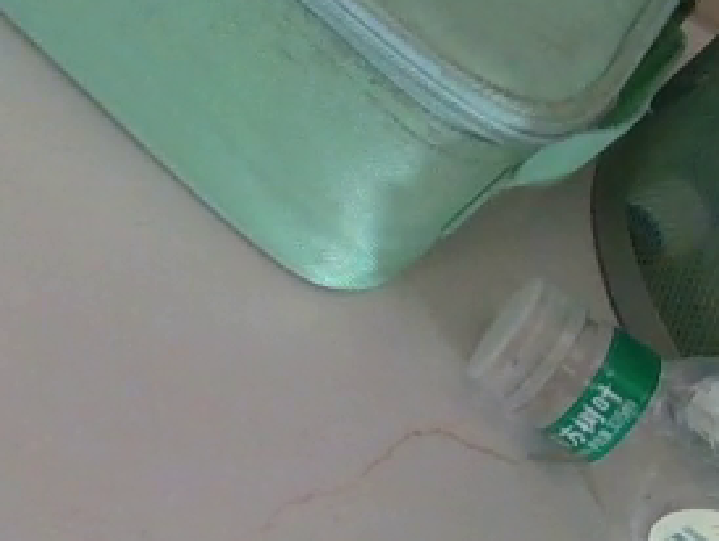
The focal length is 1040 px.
Give the depth of the point at <452, 308> relative to the camera. Use cm. 34.9
Give the depth of the point at <599, 132> relative to the camera. Use cm. 33.7
Give the depth of the point at <570, 232> relative to the camera. Use cm. 40.3
Give the depth of the point at <429, 379> relative to the camera. Use cm. 32.8
